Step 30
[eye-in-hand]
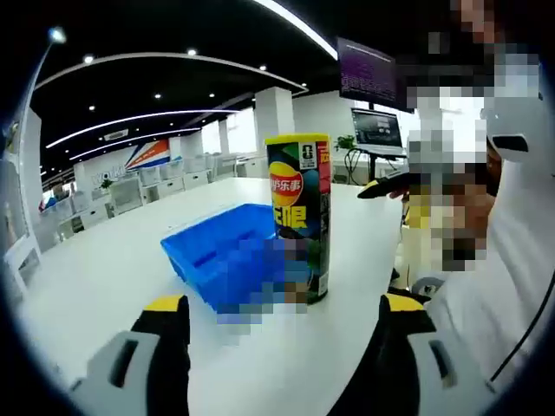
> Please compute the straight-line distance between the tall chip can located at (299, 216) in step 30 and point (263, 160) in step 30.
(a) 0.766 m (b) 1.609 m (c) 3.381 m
(c)
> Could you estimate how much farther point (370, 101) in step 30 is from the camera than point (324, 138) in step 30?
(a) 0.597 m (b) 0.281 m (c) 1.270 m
(a)
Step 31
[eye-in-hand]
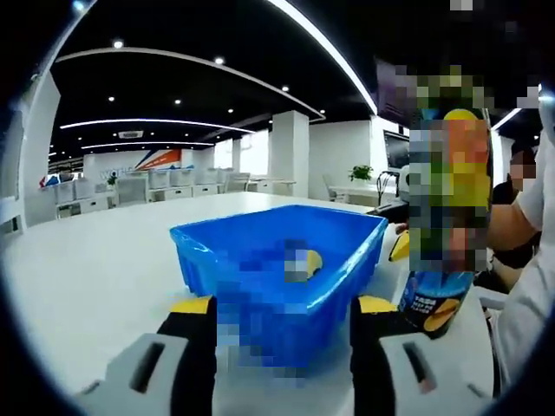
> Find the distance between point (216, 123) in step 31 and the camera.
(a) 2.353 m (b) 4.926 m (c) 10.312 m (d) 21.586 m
(b)
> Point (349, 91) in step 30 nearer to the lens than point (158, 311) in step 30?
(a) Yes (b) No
(b)
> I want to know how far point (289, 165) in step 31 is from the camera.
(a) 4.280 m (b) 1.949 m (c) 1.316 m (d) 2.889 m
(a)
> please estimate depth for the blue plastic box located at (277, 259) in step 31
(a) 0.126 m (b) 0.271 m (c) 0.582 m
(b)
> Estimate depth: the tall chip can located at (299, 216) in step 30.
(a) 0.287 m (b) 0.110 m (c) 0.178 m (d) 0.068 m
(c)
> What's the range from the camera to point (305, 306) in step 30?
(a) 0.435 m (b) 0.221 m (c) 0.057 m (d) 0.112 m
(b)
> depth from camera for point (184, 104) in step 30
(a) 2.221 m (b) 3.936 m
(b)
